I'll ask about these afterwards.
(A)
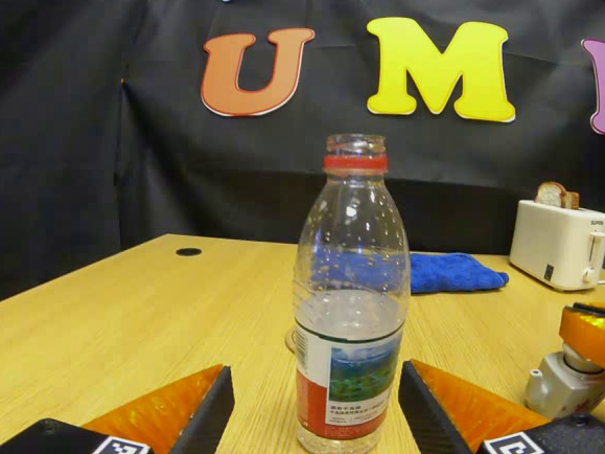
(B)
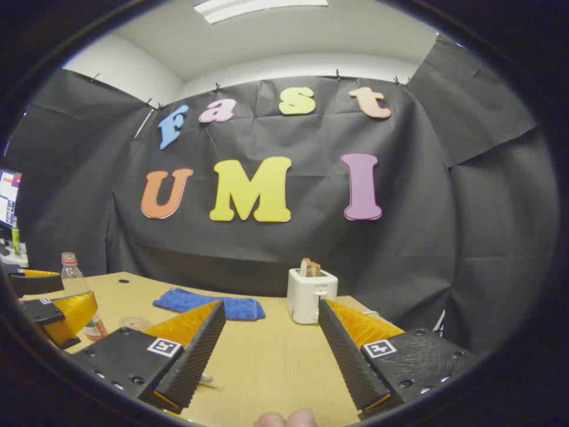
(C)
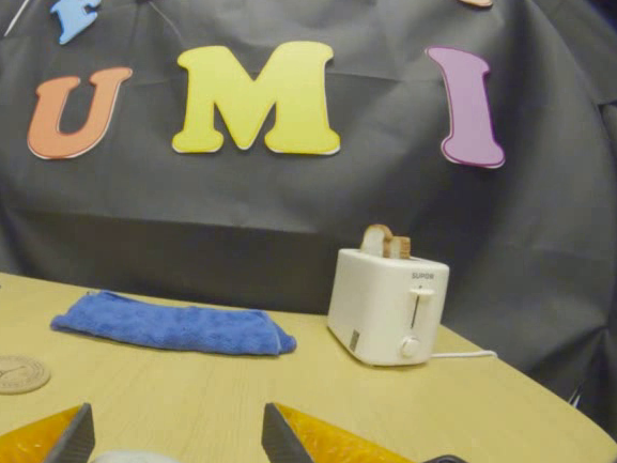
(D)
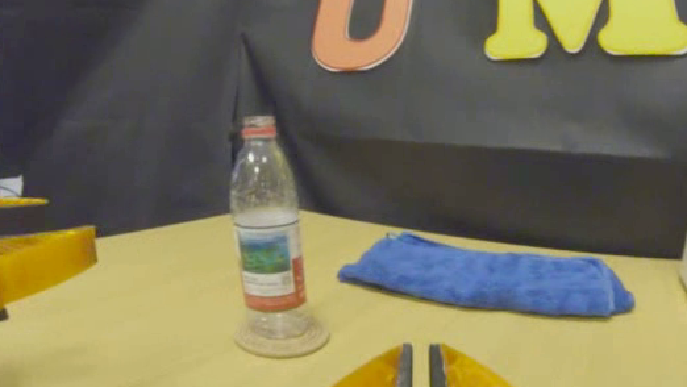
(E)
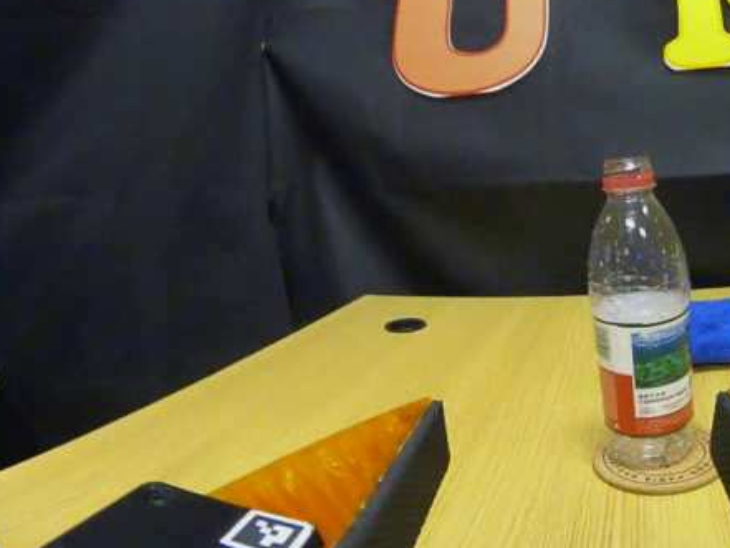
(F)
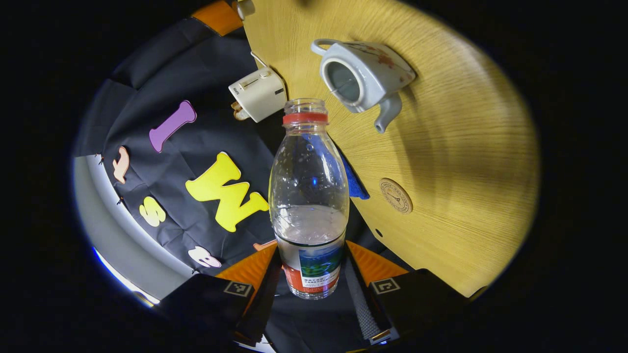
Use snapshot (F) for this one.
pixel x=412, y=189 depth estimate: 0.195 m
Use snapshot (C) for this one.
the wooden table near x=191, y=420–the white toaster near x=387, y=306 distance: 0.306 m
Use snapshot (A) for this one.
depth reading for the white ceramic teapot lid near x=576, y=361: 0.140 m
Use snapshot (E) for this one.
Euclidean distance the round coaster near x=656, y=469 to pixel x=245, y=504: 0.253 m
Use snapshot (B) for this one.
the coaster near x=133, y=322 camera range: 0.298 m
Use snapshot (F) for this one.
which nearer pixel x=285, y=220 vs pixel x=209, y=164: pixel x=285, y=220
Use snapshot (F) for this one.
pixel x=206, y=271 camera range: 0.711 m
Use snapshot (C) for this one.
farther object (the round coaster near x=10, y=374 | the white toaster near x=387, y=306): the white toaster
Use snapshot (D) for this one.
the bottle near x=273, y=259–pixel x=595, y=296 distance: 0.342 m
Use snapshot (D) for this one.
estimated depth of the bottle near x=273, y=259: 0.369 m
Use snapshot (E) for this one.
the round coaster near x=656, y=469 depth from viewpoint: 0.256 m
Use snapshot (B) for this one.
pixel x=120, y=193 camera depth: 0.990 m
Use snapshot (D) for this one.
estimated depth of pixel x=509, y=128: 0.734 m
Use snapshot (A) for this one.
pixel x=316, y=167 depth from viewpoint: 0.684 m
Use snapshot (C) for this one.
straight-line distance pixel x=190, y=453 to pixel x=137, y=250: 0.671 m
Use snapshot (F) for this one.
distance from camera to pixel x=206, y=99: 0.478 m
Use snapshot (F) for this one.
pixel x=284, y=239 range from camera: 0.096 m
